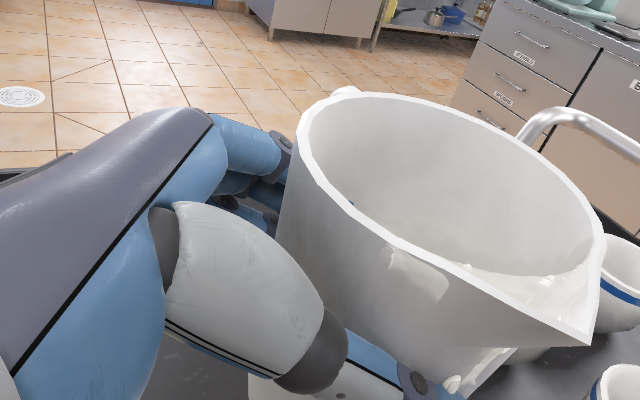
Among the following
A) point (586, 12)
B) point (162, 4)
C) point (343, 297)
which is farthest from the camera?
point (162, 4)

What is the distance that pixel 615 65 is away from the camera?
1.595m

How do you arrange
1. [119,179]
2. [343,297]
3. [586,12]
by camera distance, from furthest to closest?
[586,12] > [343,297] > [119,179]

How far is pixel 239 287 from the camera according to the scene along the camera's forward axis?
80 mm

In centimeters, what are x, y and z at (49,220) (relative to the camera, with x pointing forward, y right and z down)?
(6.4, -3.8, 0.3)

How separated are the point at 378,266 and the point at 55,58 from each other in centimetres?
274.1

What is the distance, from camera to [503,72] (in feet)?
6.546

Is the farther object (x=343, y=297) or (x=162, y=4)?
(x=162, y=4)

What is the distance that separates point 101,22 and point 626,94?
9.435 feet

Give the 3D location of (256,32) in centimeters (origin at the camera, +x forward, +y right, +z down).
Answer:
(347.4, -48.6, -128.2)

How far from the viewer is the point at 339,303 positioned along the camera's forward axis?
0.106m

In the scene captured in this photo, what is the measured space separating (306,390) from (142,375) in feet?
0.118

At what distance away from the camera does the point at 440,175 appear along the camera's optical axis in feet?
0.539

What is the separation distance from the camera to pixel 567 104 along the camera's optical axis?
5.793 feet

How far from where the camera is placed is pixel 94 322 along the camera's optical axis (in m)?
0.060

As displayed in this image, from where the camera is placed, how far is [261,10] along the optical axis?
334.2 centimetres

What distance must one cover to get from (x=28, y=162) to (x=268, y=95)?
4.322 feet

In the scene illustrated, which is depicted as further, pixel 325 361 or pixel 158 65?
pixel 158 65

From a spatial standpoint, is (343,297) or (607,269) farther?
(607,269)

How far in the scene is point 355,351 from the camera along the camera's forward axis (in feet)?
0.322

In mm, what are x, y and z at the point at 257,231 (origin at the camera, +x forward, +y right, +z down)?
(88, -12, 6)

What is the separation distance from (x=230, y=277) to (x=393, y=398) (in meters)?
0.049

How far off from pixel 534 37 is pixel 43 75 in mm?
2226
